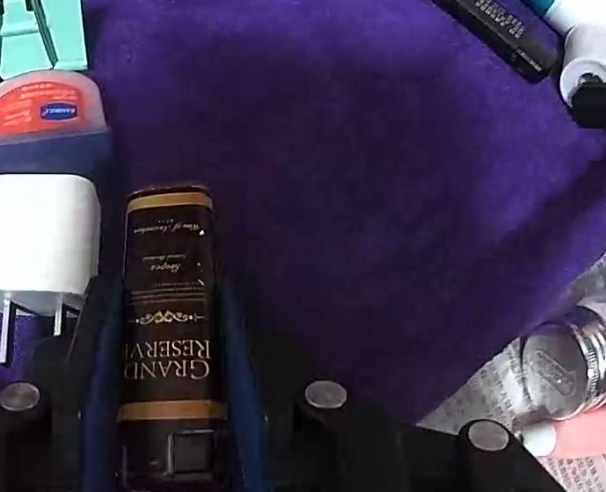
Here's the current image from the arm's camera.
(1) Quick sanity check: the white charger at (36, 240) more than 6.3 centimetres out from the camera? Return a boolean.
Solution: true
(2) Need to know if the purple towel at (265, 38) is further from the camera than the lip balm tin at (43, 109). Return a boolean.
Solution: true
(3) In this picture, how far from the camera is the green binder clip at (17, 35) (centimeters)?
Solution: 13.6 centimetres
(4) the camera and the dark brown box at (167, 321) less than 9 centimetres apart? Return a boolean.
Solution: false
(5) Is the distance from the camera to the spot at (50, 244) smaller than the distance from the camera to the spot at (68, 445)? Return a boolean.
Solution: false
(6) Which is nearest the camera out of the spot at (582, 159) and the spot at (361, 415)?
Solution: the spot at (361, 415)
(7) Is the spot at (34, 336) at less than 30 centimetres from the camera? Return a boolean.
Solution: true
